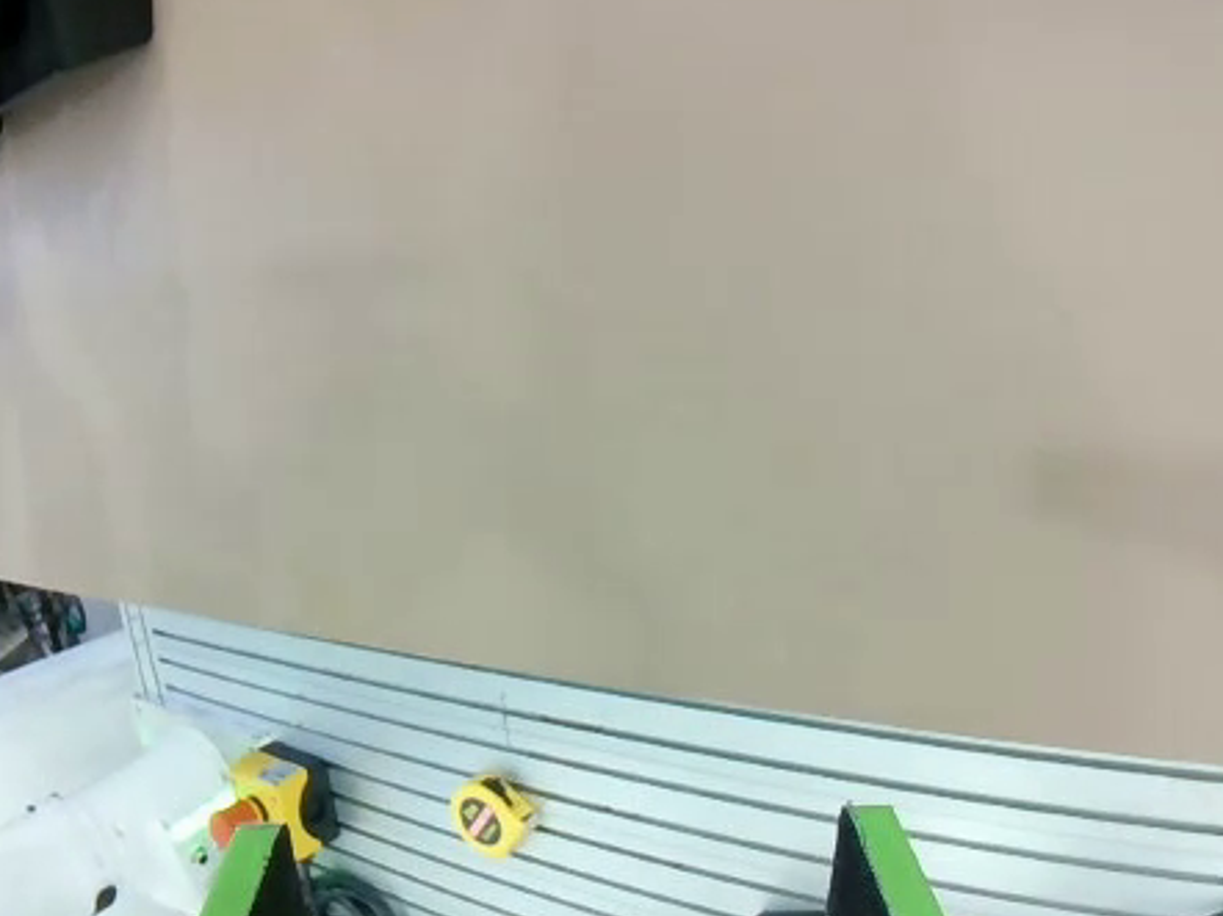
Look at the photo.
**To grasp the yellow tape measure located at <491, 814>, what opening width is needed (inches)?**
2.3

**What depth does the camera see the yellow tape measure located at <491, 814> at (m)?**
0.706

